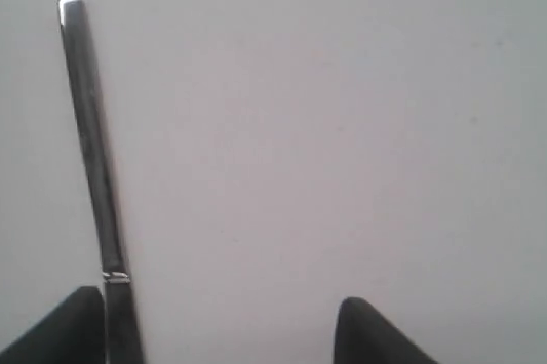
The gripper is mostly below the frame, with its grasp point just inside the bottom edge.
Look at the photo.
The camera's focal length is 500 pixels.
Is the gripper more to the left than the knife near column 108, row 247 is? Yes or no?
no

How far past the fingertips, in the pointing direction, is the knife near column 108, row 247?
around 10.5 cm

